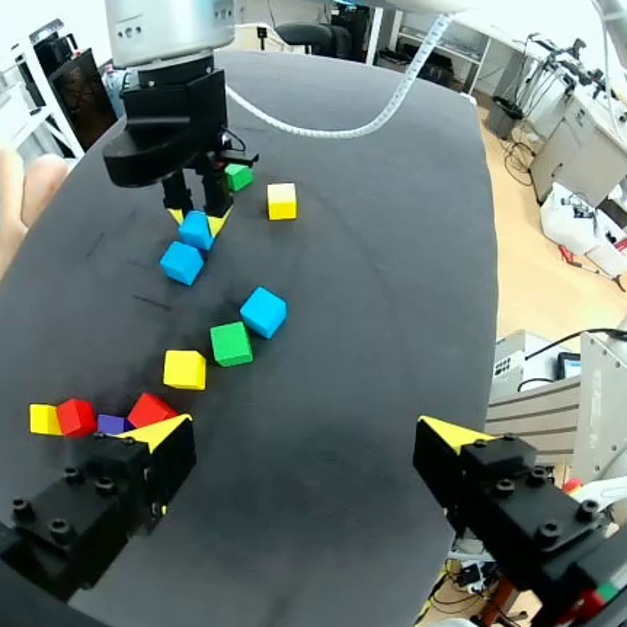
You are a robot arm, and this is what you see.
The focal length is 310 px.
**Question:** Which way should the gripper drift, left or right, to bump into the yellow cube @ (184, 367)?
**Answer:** Left

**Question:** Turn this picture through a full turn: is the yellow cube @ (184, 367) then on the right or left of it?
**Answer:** Left

